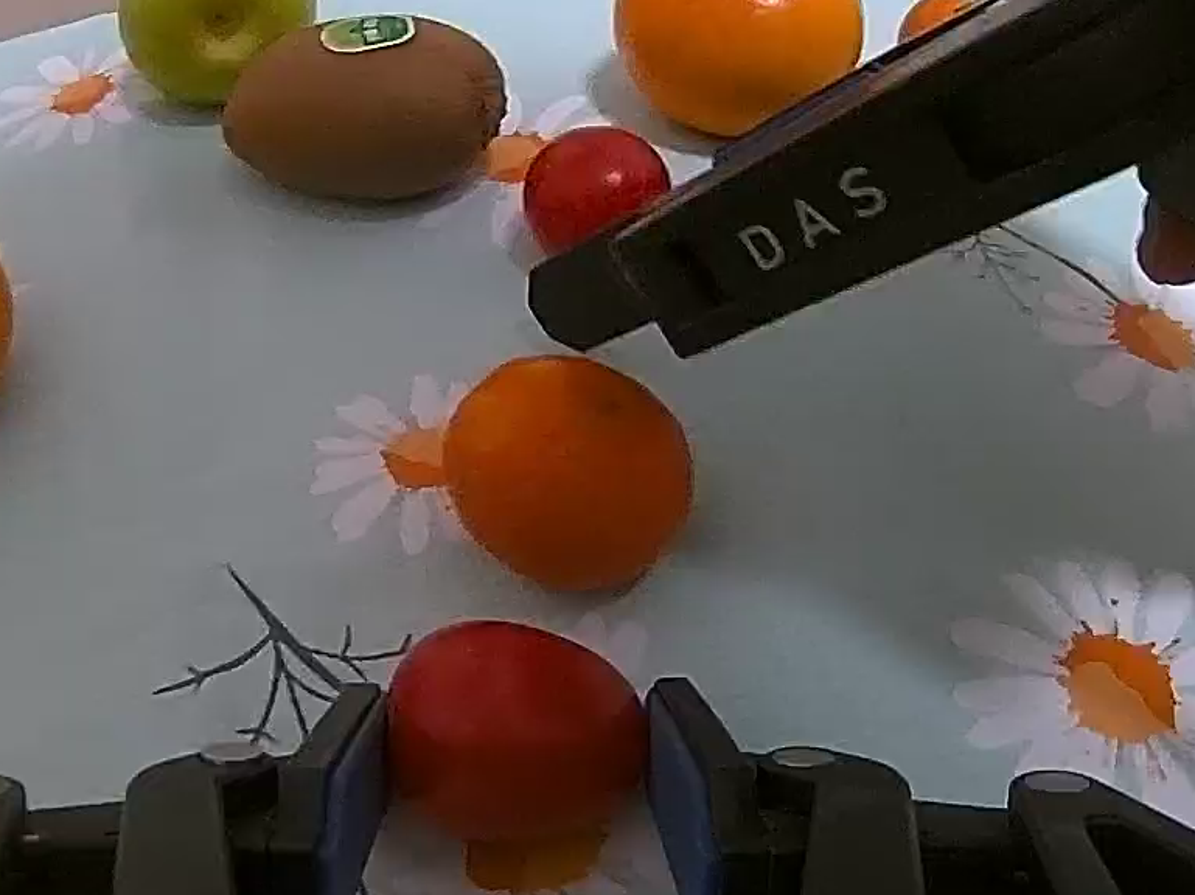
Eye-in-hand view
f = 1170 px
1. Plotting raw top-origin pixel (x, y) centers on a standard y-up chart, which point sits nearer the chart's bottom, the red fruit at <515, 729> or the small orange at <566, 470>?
the small orange
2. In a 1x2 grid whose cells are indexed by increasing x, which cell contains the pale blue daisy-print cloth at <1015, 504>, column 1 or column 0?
column 1
